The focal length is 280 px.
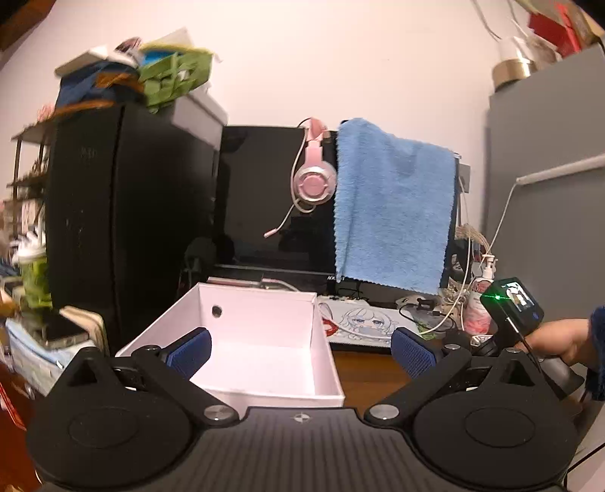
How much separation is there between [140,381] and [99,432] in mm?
37

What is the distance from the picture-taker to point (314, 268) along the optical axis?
672 millimetres

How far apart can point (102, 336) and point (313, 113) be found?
29.88 inches

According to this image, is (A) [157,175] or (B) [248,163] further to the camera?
(B) [248,163]

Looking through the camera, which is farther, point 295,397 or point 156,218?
point 156,218

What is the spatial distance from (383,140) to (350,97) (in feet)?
0.812

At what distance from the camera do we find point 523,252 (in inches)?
20.90

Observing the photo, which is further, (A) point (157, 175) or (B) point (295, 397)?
(A) point (157, 175)

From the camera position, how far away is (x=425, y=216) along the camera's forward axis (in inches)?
25.42

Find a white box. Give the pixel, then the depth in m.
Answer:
(261, 340), 0.492 m

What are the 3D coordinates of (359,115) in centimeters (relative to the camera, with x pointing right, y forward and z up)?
(16.5, 73.6, 43.7)

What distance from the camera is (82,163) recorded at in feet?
1.013

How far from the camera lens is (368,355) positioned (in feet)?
1.665

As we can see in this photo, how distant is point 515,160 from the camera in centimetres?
54.1

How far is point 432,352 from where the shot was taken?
0.319 ft

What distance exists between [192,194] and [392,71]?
700 mm

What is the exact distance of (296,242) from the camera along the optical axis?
655 mm

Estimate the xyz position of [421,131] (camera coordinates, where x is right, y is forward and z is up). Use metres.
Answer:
(0.358, 0.735, 0.401)
